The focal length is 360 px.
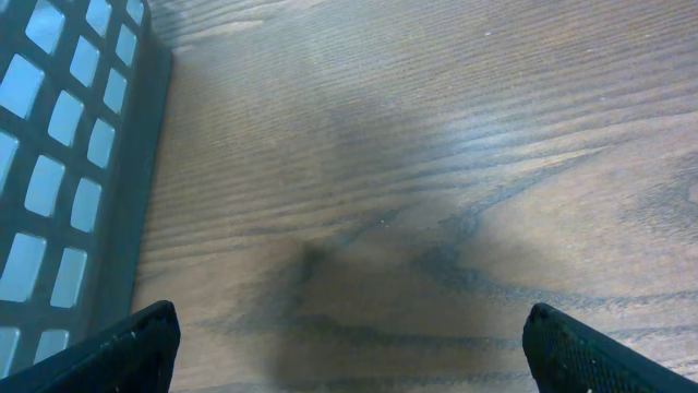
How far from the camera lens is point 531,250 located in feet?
0.563

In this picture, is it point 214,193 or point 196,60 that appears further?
point 196,60

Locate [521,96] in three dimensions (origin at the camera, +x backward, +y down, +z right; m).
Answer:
(-0.203, -0.058, 0.098)

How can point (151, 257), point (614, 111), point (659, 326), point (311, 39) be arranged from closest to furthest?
point (659, 326)
point (614, 111)
point (151, 257)
point (311, 39)

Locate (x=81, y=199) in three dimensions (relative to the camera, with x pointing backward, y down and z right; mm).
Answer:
(-175, 1, -135)

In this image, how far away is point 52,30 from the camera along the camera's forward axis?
0.561 feet

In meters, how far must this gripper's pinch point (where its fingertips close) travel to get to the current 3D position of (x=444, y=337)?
0.090

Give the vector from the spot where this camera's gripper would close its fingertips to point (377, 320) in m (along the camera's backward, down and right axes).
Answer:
(-0.080, 0.027, 0.014)

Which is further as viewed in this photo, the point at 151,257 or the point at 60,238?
the point at 151,257

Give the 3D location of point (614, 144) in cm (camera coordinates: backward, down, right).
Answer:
(-18.2, -2.7, 13.6)

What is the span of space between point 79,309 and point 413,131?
194 millimetres

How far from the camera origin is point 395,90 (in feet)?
0.734

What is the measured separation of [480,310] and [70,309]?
0.189 metres

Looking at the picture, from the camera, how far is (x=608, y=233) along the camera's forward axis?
167mm

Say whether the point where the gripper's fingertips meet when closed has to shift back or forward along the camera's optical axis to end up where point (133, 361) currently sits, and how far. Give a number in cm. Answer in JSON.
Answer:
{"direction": "back", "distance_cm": 1.8}

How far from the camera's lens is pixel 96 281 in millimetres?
179

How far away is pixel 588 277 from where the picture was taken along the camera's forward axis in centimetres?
16.2

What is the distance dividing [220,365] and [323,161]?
0.410 feet

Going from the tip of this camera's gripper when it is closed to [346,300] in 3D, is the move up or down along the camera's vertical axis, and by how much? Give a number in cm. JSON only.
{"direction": "down", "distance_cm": 2.0}

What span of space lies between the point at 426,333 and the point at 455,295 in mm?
23

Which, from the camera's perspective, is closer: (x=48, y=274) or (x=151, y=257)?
(x=48, y=274)

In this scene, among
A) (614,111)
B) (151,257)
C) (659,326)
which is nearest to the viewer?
(659,326)

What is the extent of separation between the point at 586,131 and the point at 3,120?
0.268 m

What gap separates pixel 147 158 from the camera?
23.6 cm

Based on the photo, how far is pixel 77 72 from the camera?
185mm

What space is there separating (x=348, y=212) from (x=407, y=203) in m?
0.033

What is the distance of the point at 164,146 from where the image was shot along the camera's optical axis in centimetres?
24.7
